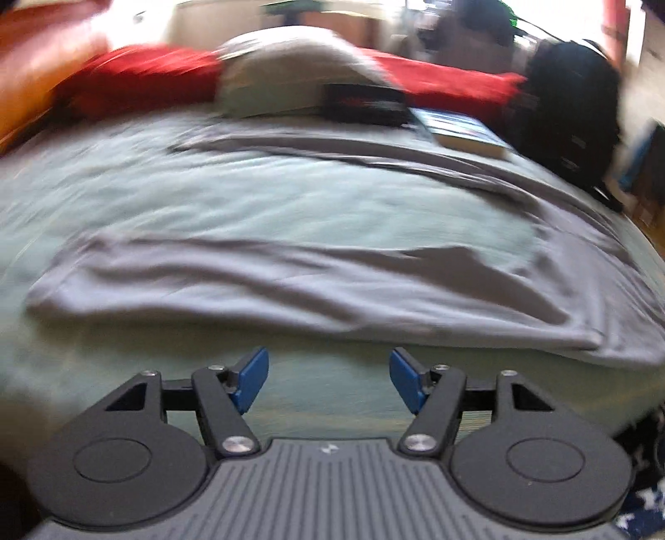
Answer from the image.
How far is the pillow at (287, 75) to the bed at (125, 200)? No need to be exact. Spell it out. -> Four hundred eighty-four millimetres.
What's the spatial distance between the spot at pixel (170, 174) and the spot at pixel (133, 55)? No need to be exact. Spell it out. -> Seven hundred sixty-six millimetres.
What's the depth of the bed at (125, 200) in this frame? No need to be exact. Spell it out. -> Three hundred one millimetres.
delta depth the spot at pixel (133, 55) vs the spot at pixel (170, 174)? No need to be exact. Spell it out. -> Two hundred eighty-six millimetres.
